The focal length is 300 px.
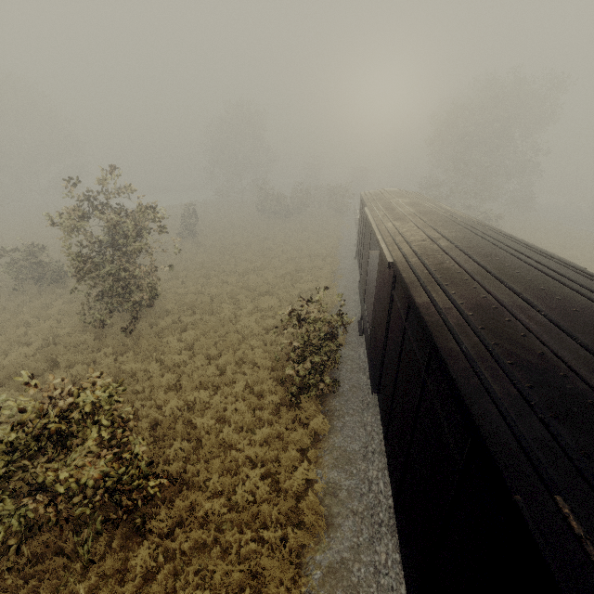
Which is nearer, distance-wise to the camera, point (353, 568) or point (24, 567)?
point (353, 568)

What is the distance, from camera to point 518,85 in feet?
97.3

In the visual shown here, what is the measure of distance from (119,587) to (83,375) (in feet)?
24.4

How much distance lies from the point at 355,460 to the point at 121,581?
537 cm

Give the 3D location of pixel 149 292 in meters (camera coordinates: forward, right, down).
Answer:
(12.59, -6.23, -0.18)

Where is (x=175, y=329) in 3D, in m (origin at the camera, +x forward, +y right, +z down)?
(13.91, -5.67, 1.54)

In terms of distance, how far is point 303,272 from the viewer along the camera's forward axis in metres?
20.3

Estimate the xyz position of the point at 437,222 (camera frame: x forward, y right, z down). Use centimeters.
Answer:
(848, 401, -213)

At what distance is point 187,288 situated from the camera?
1786 cm

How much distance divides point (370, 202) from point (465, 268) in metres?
9.19

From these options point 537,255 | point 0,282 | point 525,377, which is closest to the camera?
point 525,377

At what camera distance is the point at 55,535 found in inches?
239

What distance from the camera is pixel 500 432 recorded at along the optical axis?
2.28m

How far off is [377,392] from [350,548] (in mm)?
3240

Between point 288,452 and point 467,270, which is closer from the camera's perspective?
point 467,270

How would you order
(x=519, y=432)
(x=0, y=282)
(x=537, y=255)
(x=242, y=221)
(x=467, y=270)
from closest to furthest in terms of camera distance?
(x=519, y=432)
(x=467, y=270)
(x=537, y=255)
(x=0, y=282)
(x=242, y=221)

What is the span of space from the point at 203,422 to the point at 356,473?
4.38m

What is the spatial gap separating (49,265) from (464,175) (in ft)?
111

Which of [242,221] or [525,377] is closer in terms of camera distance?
[525,377]

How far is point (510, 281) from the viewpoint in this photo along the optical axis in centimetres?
447
